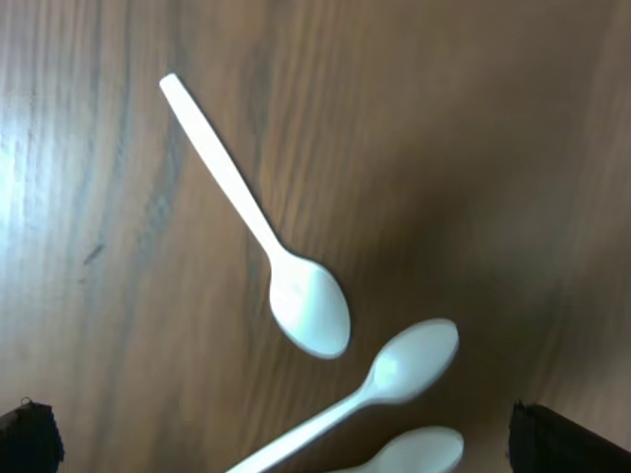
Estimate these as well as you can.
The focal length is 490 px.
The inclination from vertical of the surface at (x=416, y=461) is 89 deg.
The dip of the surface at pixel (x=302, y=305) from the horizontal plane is 1 deg.
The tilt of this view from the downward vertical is 18 deg.
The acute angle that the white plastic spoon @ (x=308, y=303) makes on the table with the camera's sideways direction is 65 deg.
